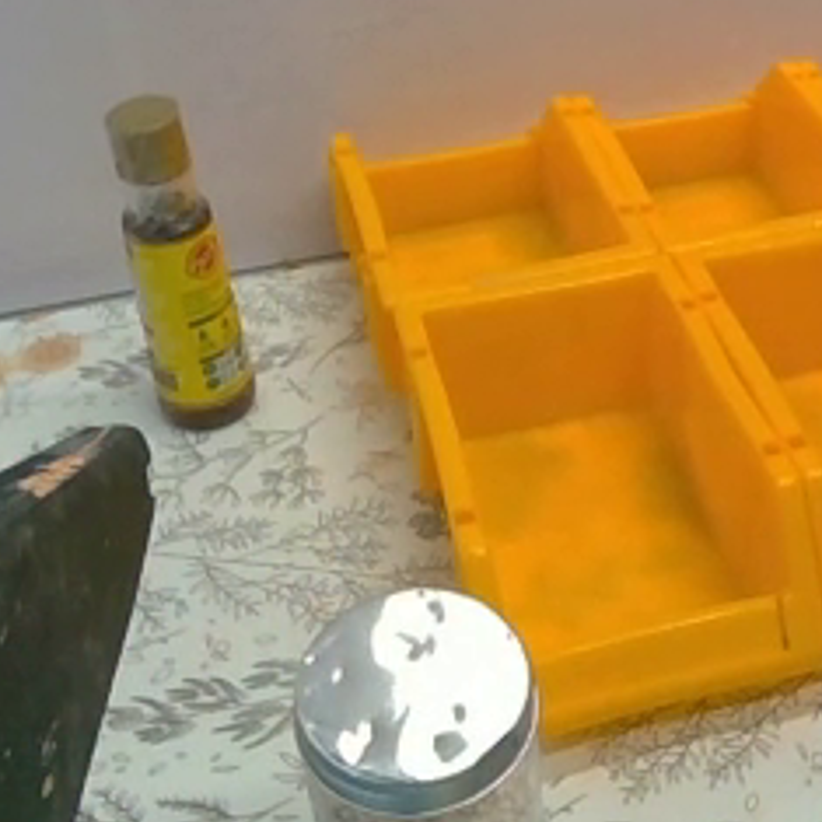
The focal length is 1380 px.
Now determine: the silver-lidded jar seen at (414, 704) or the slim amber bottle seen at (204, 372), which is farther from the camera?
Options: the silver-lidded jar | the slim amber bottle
the slim amber bottle
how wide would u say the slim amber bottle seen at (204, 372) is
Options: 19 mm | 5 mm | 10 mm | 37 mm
37 mm
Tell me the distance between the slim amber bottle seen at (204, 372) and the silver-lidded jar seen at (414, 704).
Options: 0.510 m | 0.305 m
0.305 m
